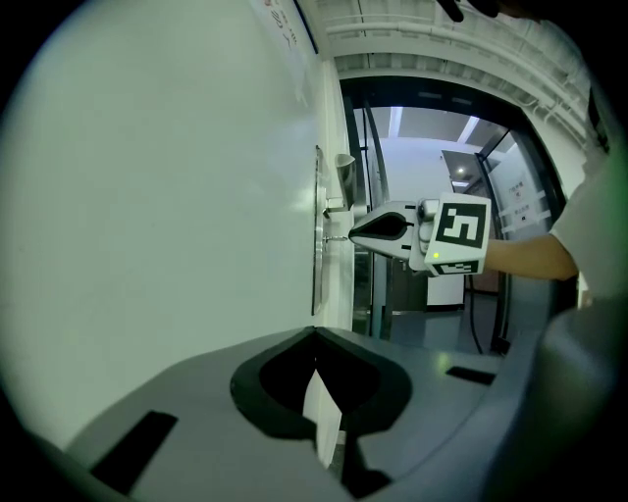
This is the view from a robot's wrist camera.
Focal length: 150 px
**Estimate the distance between the camera and the point at (414,320). Answer in centimeters.**
243.7

**Is the point at (393,216) nearer the camera than the point at (415,130) is? Reply YES or NO.**
YES

**From this vantage point, how far off is the point at (396,149) in centimeters?**
306.6

**Could you estimate how far the point at (333,243) is from the camera in centimeters?**
32.6

**camera to the point at (251,326) distance pls
Answer in centimeters.**
10.2

**What is the distance between the camera and the point at (311,195) in centimeters?**
24.1

**Measure the straight-line distance from the point at (393,216) to the point at (414,320). Answer in centimeters.**
323.6

